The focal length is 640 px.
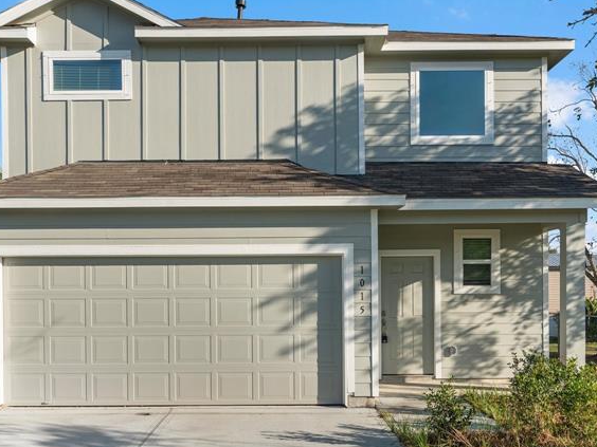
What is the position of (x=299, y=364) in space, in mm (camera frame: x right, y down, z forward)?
(6, 2016, 8937)

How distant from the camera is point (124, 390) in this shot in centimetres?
885

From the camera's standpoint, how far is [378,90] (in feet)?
38.5

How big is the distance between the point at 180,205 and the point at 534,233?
6.50m

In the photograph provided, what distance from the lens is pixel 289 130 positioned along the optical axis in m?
10.6

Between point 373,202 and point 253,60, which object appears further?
point 253,60

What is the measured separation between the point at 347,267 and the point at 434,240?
310 centimetres

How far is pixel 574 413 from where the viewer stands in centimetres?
613

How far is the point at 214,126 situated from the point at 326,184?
94.7 inches

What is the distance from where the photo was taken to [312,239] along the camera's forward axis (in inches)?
356

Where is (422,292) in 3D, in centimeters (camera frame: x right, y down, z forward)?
(224, 125, 1147)

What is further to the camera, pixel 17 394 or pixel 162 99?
pixel 162 99

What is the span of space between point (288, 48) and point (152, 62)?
222 cm

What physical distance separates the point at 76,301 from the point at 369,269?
422 centimetres

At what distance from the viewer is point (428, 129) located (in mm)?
11752

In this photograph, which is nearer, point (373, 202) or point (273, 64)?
point (373, 202)

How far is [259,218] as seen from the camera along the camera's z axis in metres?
9.06

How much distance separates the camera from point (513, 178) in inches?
421

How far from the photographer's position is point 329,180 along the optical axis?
959 cm

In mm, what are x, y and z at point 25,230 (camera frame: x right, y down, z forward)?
(-3865, 110, 8932)

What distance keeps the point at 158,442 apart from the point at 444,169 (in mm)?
6792
